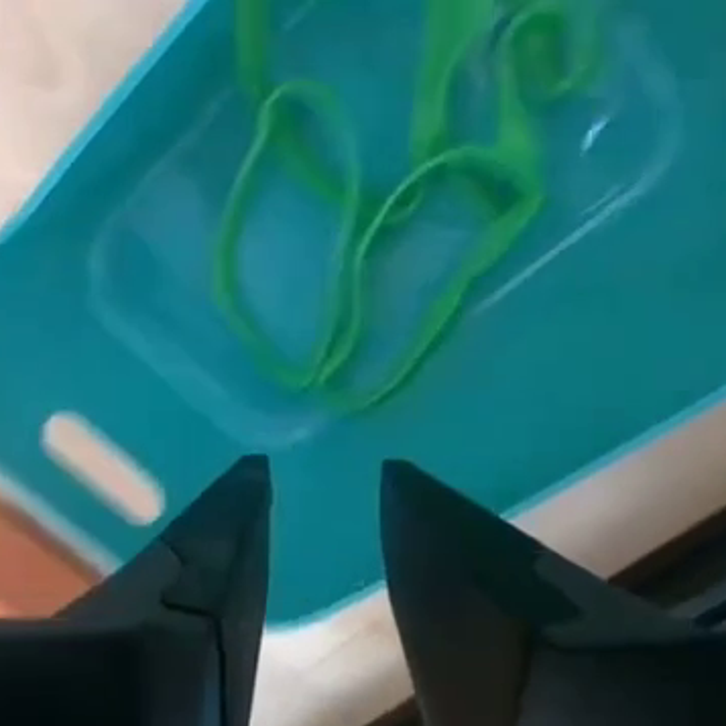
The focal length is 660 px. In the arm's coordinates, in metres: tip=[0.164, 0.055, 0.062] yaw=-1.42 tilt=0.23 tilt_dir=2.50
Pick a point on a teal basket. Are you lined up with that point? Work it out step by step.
Teal basket: at (716, 245)
Where the gripper would land: (352, 316)
Offset right in the picture ≈ 0.066 m
Offset up in the picture ≈ 0.030 m
Picture right, in the arm's axes = (cos(yaw), sin(yaw)) = (cos(-1.42), sin(-1.42)) = (0.150, -0.989)
Picture up, in the arm's axes = (-sin(yaw), cos(yaw)) = (0.989, 0.150)
Move = offset right × picture right + offset up × picture up = 0.066 × (0.150, -0.989) + 0.030 × (0.989, 0.150) = (0.040, -0.061) m
New position = tip + move = (0.164, 0.055) + (0.040, -0.061) = (0.204, -0.006) m
Distance to move = √(0.040² + (-0.061)²) = 0.073 m
Lined up (within 0.02 m)? 0.073 ≥ 0.02, so no
